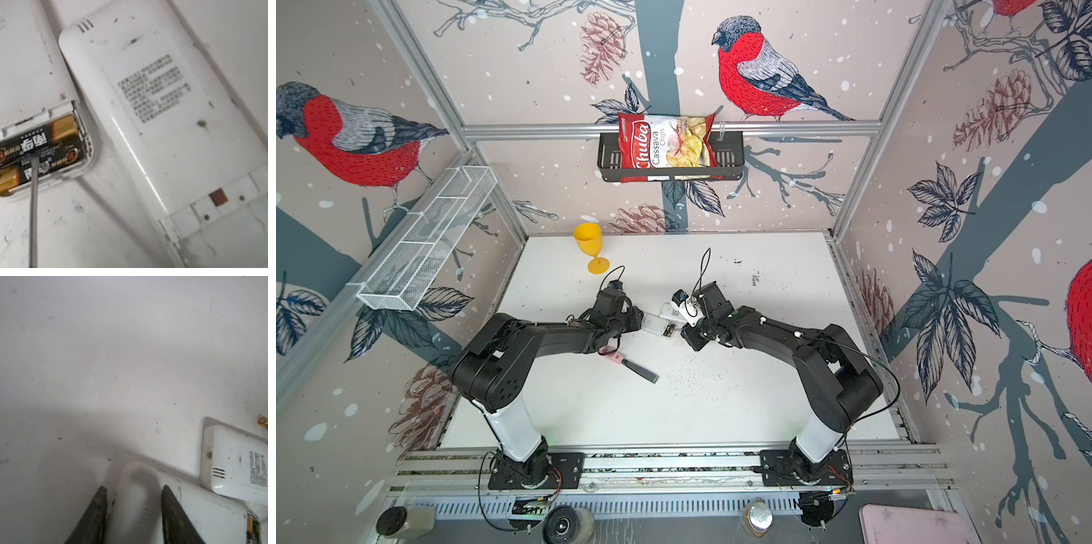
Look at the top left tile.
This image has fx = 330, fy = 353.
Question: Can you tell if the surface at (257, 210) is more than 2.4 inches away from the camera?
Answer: yes

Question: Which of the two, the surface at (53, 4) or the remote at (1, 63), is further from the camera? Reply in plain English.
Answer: The surface at (53, 4) is more distant.

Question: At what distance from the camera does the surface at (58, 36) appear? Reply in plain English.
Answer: 6.7 inches.

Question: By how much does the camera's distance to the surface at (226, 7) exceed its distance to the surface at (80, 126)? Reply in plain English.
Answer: Around 1.6 inches, I think.

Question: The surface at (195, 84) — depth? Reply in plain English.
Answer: About 6.2 inches.

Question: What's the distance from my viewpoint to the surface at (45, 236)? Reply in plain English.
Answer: Looks like 5.9 inches.

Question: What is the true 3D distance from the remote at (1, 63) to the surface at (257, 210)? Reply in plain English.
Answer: Roughly 4.9 inches.

